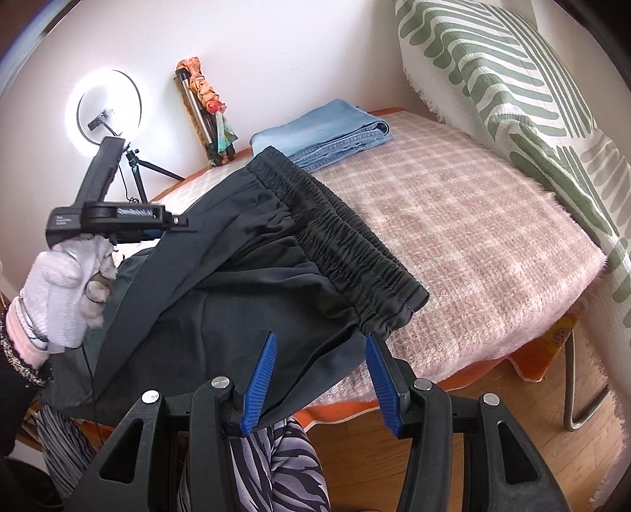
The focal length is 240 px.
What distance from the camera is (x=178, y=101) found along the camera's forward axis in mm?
445

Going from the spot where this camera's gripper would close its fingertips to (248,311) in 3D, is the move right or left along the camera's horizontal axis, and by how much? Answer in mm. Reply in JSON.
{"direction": "left", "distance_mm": 60}

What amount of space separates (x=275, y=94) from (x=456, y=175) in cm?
50.1

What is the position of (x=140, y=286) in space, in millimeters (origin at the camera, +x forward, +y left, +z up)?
(180, 163, -13)

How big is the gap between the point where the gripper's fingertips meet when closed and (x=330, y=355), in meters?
0.03

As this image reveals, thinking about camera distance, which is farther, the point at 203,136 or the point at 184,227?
the point at 203,136

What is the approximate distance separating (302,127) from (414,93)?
1.309 feet

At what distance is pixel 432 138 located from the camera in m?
0.38

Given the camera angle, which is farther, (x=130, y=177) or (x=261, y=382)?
(x=130, y=177)

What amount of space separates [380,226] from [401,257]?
5.1 centimetres

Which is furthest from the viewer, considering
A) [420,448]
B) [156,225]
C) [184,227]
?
[184,227]

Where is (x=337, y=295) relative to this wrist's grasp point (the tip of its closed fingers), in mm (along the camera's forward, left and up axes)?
(55, -14, 18)

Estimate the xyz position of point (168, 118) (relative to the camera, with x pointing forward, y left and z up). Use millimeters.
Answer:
(471, 405, 419)

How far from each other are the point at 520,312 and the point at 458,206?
0.491 feet

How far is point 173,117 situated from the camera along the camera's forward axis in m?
0.47

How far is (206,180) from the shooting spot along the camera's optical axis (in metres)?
0.52

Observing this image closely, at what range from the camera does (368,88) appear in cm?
52.8

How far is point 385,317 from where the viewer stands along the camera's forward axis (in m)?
0.16

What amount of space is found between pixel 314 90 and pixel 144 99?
18.71 inches

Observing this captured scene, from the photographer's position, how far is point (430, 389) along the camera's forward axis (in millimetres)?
67

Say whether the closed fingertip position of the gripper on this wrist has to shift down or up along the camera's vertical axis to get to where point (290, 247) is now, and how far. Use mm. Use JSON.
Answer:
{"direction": "up", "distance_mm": 59}

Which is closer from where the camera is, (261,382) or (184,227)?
(261,382)

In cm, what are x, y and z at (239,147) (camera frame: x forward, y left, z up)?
(59.6, 21.9, 35.1)

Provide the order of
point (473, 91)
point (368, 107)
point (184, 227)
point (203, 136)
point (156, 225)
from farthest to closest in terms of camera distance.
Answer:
point (368, 107)
point (203, 136)
point (473, 91)
point (184, 227)
point (156, 225)

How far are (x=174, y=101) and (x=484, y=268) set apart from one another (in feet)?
2.45

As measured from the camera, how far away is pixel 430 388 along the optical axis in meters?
0.07

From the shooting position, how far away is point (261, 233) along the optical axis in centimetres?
24.0
